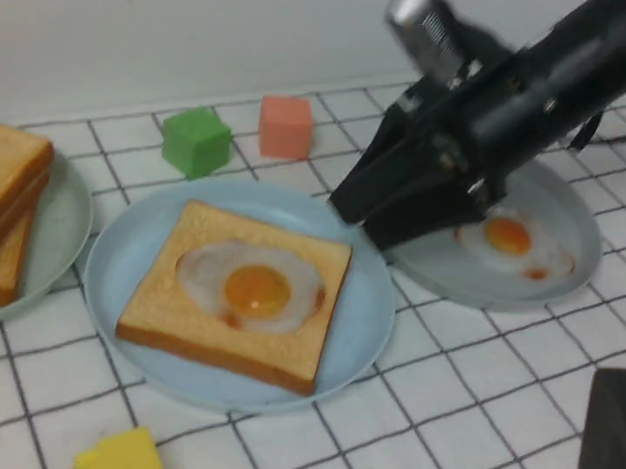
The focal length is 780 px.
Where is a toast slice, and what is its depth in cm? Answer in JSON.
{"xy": [166, 325], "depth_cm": 44.7}
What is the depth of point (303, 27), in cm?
65.2
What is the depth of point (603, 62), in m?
0.423
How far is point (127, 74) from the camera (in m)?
0.604
